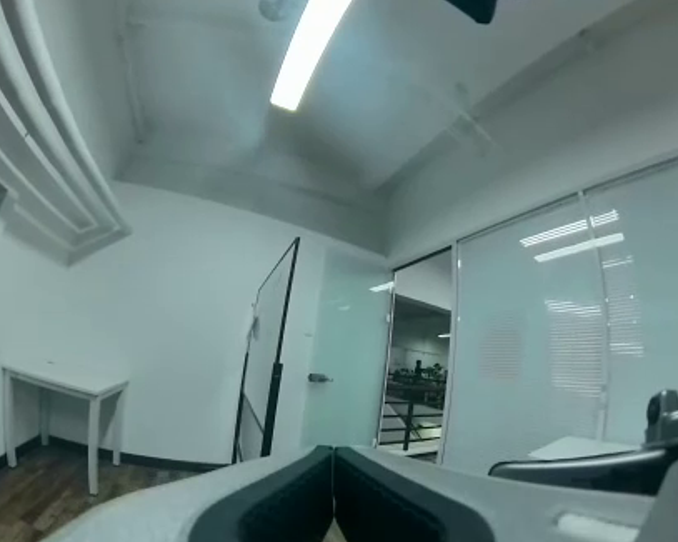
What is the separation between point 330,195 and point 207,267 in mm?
1710

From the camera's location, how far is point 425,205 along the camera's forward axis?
288.8 centimetres

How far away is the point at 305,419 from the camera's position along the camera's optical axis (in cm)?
212.4

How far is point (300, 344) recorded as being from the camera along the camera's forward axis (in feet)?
7.658

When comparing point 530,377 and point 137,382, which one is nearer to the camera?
point 530,377

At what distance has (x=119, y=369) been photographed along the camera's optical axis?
1.587 m

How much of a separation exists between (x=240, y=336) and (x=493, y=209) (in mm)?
2548

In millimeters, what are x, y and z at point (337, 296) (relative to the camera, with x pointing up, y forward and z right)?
(-262, 2662, -17)

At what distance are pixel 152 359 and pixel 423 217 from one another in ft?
10.134

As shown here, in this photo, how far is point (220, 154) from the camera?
8.806 ft

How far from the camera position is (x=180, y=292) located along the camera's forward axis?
2.017 metres

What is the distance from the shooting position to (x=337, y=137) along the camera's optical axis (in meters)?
2.812

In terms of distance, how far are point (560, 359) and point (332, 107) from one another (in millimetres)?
2890

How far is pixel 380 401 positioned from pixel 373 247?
1850mm

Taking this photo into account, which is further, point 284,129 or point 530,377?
point 284,129

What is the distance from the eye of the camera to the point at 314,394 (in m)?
2.236

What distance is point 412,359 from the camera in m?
3.208

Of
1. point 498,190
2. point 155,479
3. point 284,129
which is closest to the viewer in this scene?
point 155,479

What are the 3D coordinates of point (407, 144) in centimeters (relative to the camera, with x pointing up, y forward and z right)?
(146.8, 280.3, 77.0)

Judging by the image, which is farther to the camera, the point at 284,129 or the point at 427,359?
the point at 427,359

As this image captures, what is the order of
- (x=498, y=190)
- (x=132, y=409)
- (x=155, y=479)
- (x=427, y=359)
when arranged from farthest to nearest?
(x=427, y=359) > (x=498, y=190) > (x=132, y=409) > (x=155, y=479)

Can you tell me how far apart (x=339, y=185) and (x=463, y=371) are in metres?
2.584

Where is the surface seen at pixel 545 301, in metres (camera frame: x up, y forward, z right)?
(-0.145, 1.474, 1.435)
